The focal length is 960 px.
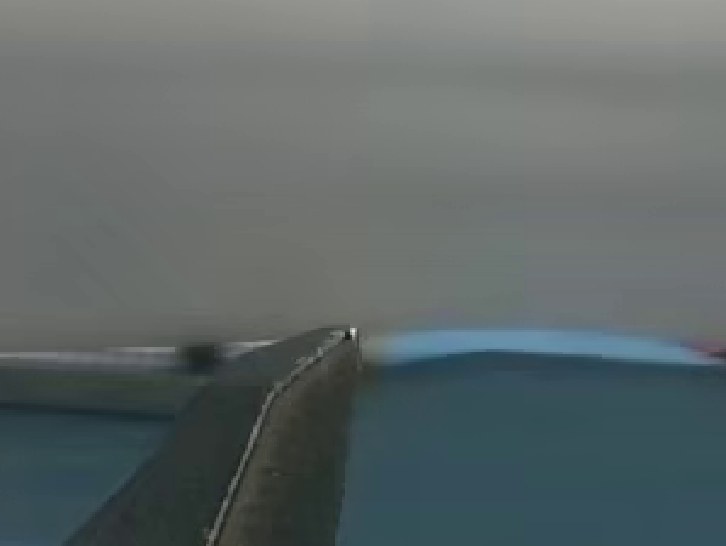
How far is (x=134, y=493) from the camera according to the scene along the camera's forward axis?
0.246 ft

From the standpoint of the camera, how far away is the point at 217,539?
0.226 feet

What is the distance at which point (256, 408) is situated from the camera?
0.081 meters

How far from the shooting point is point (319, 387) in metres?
0.092

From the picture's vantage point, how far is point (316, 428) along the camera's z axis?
0.090 metres

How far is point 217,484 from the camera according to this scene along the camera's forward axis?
73mm
